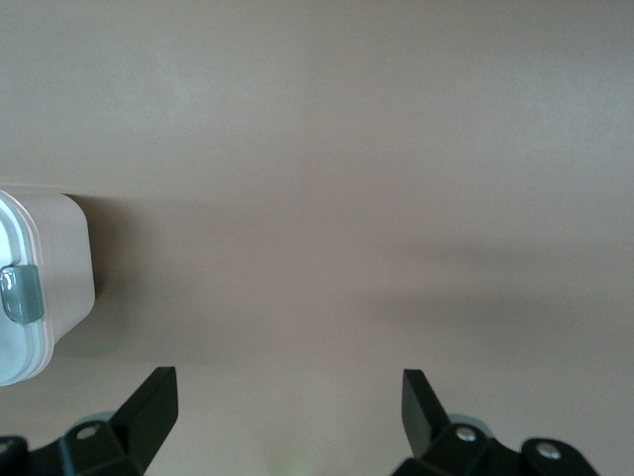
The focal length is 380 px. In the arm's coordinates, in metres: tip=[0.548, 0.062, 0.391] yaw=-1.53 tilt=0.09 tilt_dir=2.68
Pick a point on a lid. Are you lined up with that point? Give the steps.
Lid: pixel (25, 342)
Where the gripper would land: (320, 228)
Gap right in the image ~ -0.329 m
Gap up in the image ~ -0.103 m
Image right, in the arm's axes = (cos(yaw), sin(yaw)) = (cos(-1.53), sin(-1.53)) = (0.041, -0.999)
Image up, in the arm's axes = (-sin(yaw), cos(yaw)) = (0.999, 0.041)
Move = gap right * image right + gap up * image up = -0.329 * (0.041, -0.999) + (-0.103) * (0.999, 0.041) = (-0.116, 0.324) m
Target = tip + move = (0.548, 0.062) + (-0.116, 0.324) = (0.432, 0.386) m
Distance to move = sqrt((-0.116)**2 + 0.324**2) = 0.344 m
Lined up (within 0.02 m)? 0.344 >= 0.02, so no
